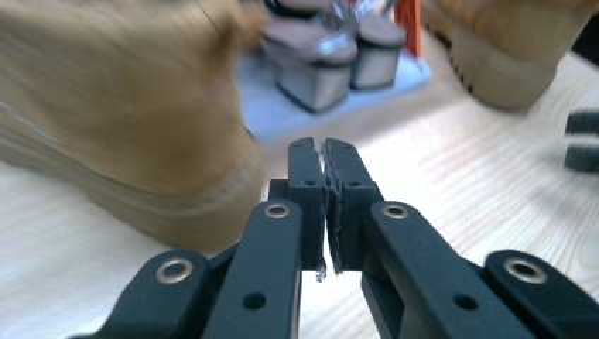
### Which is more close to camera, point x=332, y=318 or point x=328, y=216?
point x=328, y=216

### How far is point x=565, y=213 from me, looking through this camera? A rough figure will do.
265 millimeters

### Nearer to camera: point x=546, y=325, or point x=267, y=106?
point x=546, y=325

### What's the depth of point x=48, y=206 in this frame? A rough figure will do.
196 millimeters

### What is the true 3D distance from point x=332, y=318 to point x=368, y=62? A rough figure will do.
212 millimeters

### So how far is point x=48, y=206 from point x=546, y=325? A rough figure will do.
249 millimeters

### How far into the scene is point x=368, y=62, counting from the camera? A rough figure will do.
276 millimeters

